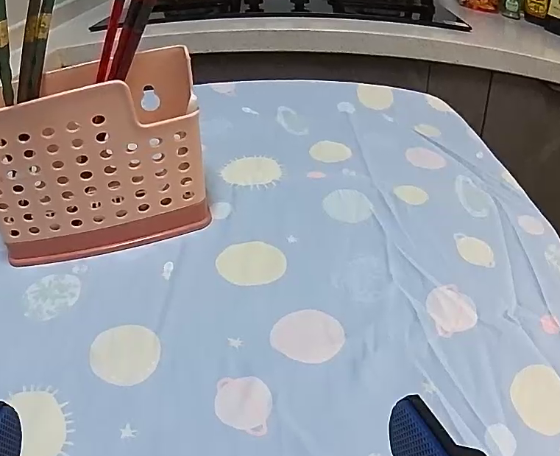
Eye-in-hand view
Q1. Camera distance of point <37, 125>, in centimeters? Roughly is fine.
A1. I'd estimate 28 cm.

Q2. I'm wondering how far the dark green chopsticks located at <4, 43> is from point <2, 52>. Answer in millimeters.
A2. Approximately 7 mm.

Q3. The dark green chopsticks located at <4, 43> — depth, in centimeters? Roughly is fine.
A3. Somewhere near 22 cm.

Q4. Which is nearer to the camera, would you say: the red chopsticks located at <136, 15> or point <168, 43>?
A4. The red chopsticks located at <136, 15> is closer to the camera.

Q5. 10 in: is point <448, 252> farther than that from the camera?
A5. Yes

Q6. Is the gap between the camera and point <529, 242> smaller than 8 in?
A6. No

